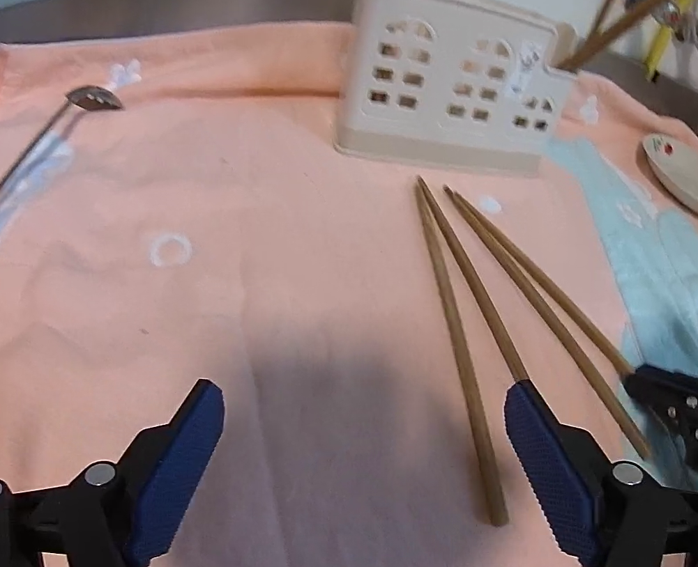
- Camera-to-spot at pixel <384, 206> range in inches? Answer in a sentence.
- The camera is separated from the spot at pixel <384, 206> by 11.7 inches.
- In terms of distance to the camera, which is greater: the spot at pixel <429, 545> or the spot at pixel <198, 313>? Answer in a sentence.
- Between the spot at pixel <429, 545> and the spot at pixel <198, 313>, the object deeper in the scene is the spot at pixel <198, 313>.
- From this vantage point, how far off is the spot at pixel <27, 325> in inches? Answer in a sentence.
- The range from the camera to the spot at pixel <27, 325> is 7.2 inches.
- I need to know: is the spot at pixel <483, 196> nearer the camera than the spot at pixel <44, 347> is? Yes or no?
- No.
